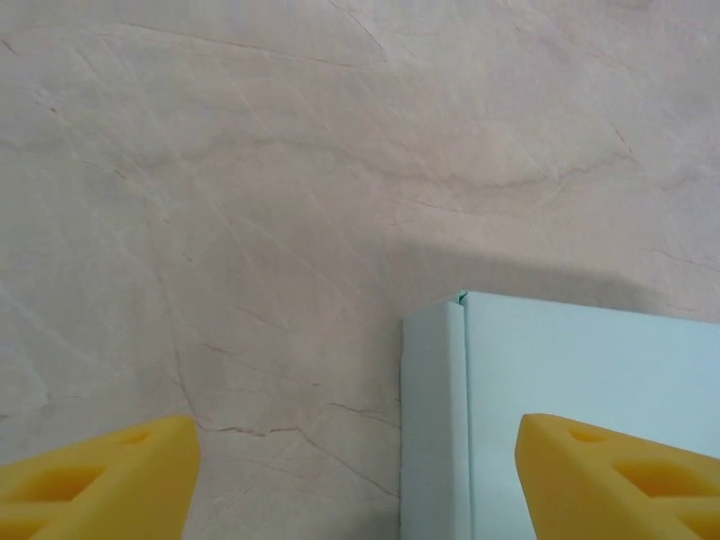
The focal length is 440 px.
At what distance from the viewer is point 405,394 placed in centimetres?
17.8

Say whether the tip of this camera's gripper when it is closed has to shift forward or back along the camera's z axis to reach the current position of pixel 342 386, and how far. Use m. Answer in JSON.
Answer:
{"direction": "forward", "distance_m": 0.081}

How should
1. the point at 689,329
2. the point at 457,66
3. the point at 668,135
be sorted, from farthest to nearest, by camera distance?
the point at 668,135 → the point at 457,66 → the point at 689,329

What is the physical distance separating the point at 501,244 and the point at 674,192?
0.149 metres

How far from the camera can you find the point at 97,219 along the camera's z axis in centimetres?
15.6

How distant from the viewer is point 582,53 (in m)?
0.278

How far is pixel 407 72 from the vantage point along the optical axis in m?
0.223

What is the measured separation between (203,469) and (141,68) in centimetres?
15.5

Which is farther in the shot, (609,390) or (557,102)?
(557,102)

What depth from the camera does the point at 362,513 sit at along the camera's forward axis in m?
0.166

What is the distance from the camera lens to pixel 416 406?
0.554 feet

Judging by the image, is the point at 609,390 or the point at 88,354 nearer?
the point at 88,354

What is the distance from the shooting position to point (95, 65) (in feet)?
0.553

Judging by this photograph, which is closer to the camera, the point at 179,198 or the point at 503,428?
the point at 503,428

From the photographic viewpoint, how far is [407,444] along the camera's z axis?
0.172 metres

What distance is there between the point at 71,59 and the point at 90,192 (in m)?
0.055

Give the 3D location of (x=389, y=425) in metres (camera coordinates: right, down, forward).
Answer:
(0.015, 0.062, 0.177)

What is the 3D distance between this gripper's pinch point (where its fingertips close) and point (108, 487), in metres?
0.047

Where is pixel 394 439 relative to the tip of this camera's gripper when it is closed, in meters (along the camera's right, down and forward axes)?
(0.016, 0.032, 0.084)

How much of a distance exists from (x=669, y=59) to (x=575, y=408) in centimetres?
29.1

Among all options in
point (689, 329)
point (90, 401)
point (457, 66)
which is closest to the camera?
point (90, 401)

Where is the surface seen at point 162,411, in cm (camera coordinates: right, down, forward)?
(-6.5, 4.8, 15.0)

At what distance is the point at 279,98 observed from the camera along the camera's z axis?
194 millimetres

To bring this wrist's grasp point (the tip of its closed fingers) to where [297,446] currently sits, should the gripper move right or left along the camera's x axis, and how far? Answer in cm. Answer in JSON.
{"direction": "left", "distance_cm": 2.2}

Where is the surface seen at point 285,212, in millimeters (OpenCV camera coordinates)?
(-28, -24, 182)

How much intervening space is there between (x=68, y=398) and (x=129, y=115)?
0.105 metres

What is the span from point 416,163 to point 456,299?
0.270ft
